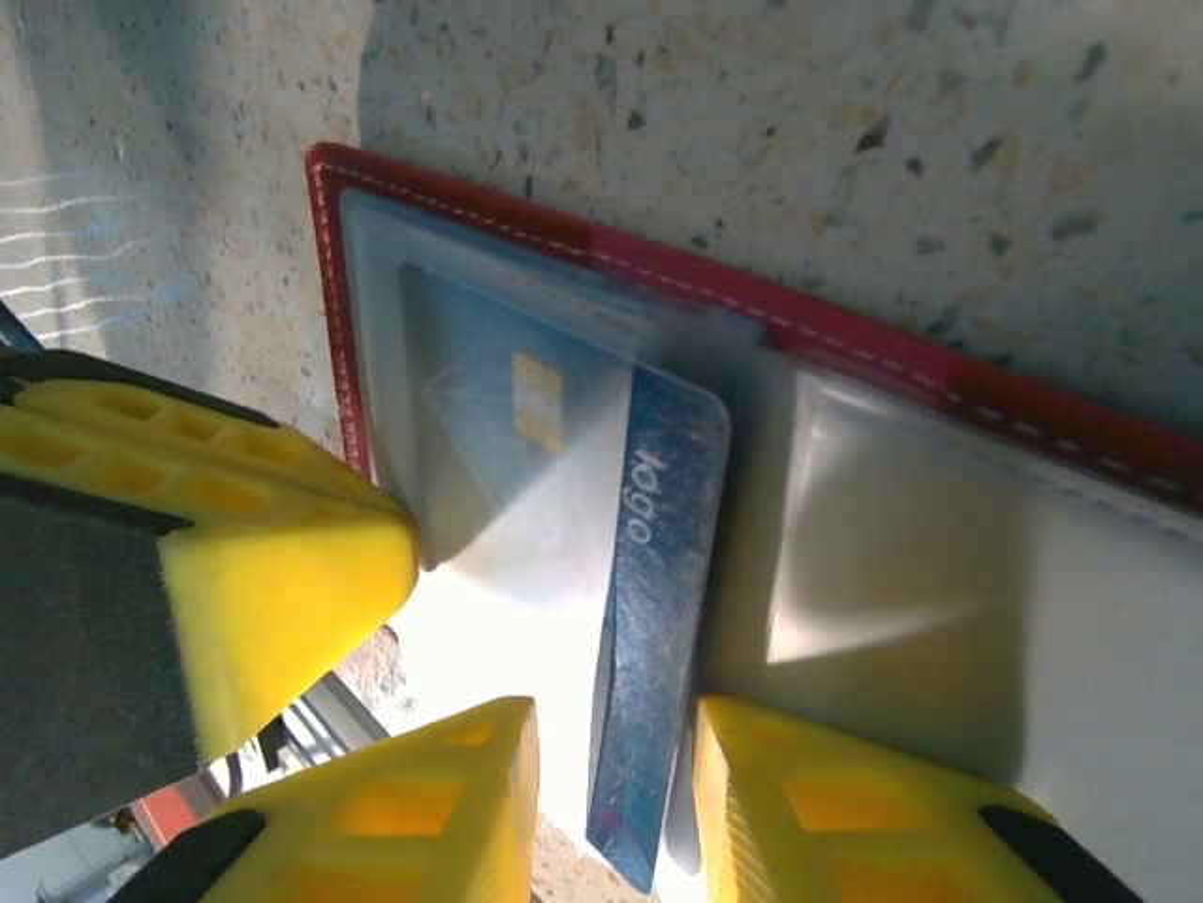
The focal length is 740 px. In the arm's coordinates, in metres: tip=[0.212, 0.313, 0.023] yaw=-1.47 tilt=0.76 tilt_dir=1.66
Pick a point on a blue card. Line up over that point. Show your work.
Blue card: pixel (658, 565)
Spot straight below the gripper: (640, 712)
Offset right in the picture ≈ 0.003 m
Offset up in the picture ≈ 0.024 m
Picture right, in the arm's axes = (cos(yaw), sin(yaw)) = (cos(-1.47), sin(-1.47)) = (0.101, -0.995)
Picture up, in the arm's axes = (-sin(yaw), cos(yaw)) = (0.995, 0.101)
Move = offset right × picture right + offset up × picture up = 0.003 × (0.101, -0.995) + 0.024 × (0.995, 0.101) = (0.024, -0.001) m
Goal = tip + move = (0.212, 0.313) + (0.024, -0.001) = (0.236, 0.312) m
Length of the move = √(0.024² + (-0.001)²) = 0.024 m
Already lined up (within 0.02 m)? 0.024 ≥ 0.02, so no
